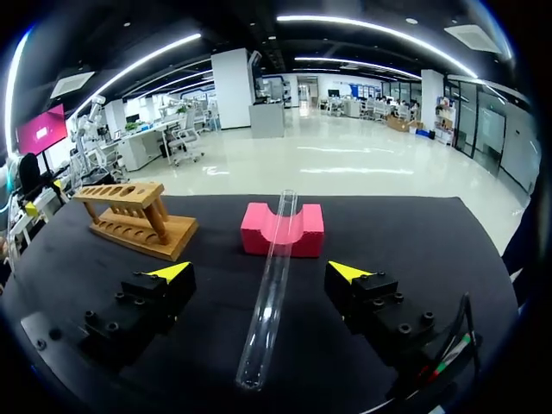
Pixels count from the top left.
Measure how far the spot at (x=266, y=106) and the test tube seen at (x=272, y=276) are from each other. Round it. around 3.7 metres
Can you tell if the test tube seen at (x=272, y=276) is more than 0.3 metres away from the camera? no
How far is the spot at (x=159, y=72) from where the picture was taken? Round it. around 4.0 metres
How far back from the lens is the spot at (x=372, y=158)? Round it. around 2.5 metres
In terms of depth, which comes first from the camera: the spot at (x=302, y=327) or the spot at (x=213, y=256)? the spot at (x=302, y=327)
